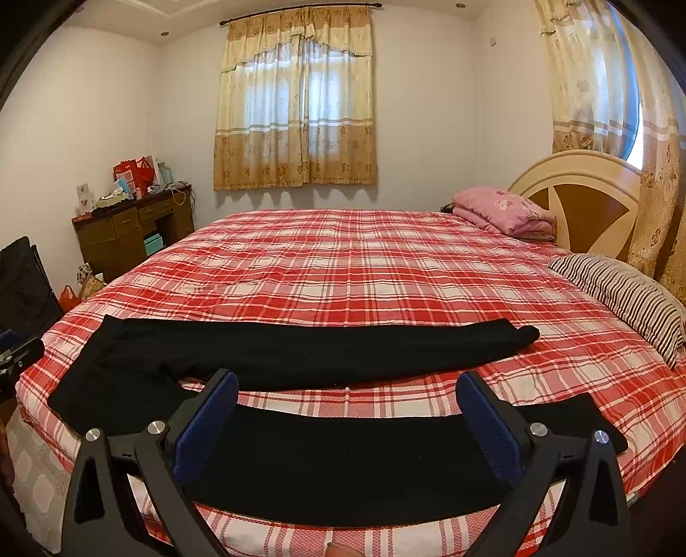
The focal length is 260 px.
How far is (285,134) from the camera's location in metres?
1.930

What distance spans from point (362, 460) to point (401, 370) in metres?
0.145

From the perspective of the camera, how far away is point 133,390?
0.277m

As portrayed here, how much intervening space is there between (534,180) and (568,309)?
1.185 metres

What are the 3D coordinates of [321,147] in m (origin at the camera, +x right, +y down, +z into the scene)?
(-0.200, -1.259, 1.992)

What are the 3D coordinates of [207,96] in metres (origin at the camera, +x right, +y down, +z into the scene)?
(-1.332, -1.918, 1.734)

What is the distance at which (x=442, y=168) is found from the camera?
2.058m

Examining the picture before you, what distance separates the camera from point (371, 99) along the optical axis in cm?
177.5

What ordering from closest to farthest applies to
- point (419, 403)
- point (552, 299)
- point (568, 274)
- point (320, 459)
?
1. point (320, 459)
2. point (419, 403)
3. point (552, 299)
4. point (568, 274)

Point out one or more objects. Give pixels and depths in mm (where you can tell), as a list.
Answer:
- headboard (592, 202)
- hem (525, 334): 377 mm
- striped pillow (630, 296)
- folded pink blanket (502, 212): 1068 mm

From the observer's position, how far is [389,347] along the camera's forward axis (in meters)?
0.400

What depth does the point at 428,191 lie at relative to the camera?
217.0 centimetres

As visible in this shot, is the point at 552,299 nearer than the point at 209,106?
Yes

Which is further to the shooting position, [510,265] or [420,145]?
[420,145]

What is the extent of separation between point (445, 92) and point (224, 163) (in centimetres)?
212.9

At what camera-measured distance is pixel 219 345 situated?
0.384 meters

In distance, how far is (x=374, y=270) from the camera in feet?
2.199

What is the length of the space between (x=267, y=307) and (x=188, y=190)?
2.365 metres
